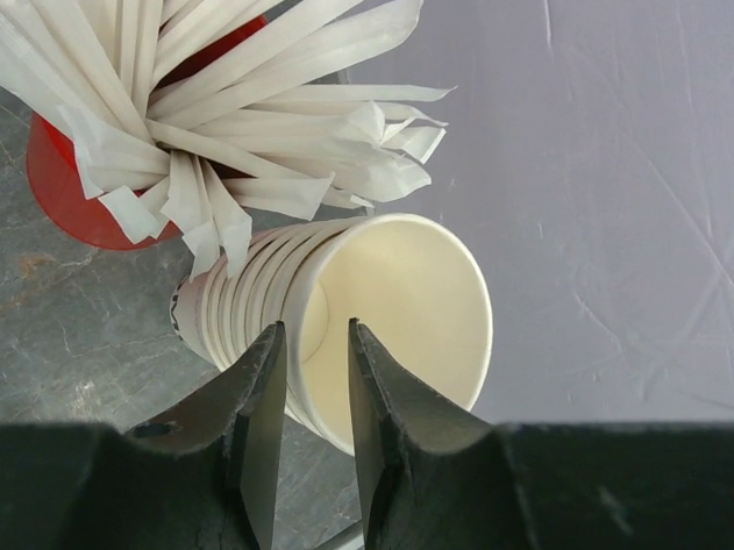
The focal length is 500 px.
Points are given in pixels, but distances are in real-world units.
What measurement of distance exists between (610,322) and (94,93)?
0.323 m

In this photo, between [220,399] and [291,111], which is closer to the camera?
[220,399]

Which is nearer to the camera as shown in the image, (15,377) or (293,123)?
(293,123)

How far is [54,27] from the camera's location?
13.1cm

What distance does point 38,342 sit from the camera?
287 mm

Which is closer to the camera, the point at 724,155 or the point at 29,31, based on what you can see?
the point at 29,31

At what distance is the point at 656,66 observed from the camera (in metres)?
0.288

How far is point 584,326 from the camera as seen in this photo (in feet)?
1.171

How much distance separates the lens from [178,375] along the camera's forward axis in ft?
1.108

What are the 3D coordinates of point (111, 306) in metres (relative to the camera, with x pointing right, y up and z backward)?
(-0.167, -0.021, -0.313)

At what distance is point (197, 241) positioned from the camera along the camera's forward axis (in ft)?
0.430

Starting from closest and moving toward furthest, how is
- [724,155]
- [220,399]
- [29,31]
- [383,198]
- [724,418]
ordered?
1. [220,399]
2. [29,31]
3. [383,198]
4. [724,155]
5. [724,418]

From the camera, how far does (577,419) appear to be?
1.233 ft

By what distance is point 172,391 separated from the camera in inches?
13.17

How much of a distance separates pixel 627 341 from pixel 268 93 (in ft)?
0.888

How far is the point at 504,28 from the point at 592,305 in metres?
0.196

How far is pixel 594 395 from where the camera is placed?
1.194ft

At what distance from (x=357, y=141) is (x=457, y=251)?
59 mm

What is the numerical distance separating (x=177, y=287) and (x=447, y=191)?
0.225m

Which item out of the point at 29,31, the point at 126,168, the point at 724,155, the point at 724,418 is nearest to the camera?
the point at 29,31

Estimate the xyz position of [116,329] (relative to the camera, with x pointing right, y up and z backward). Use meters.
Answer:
(-0.164, -0.036, -0.315)

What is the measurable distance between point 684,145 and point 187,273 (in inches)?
12.23

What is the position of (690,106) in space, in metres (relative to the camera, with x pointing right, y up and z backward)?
(0.170, 0.089, -0.281)
